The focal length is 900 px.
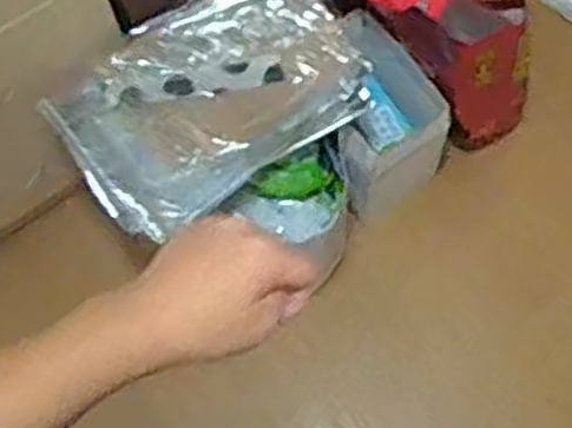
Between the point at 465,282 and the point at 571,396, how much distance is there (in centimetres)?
29.1

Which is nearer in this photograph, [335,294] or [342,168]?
[342,168]

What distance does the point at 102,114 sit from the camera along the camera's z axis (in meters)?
1.277

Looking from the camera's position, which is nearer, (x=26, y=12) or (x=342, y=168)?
(x=26, y=12)

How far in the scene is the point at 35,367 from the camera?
46.3cm

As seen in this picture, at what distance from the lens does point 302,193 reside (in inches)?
55.00

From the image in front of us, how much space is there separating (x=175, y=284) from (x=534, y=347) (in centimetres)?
133.0

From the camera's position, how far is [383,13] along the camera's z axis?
1314 mm

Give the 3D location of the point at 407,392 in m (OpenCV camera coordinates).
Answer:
(0.230, 0.338, 1.686)

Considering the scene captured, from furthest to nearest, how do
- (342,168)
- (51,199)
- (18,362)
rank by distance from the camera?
(51,199) > (342,168) > (18,362)

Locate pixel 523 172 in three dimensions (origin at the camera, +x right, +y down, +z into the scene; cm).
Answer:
(47.4, -8.3, 178.7)

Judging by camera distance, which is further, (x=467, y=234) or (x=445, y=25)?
(x=467, y=234)

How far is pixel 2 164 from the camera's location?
1.410 meters

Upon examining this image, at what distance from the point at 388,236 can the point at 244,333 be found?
1.276 meters

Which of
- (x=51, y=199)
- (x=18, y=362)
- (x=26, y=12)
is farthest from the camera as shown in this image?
(x=51, y=199)

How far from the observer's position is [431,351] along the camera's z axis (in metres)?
1.704

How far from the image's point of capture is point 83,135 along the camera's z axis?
127.6cm

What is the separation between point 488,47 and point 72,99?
1.995 ft

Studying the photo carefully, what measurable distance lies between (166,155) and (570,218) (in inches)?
34.16

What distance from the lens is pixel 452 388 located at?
168.3 cm

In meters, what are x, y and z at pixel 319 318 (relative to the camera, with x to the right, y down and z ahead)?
(0.064, 0.202, 1.724)

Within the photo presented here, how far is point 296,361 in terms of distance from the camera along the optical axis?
171.6 cm

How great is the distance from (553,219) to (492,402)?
1.244 ft
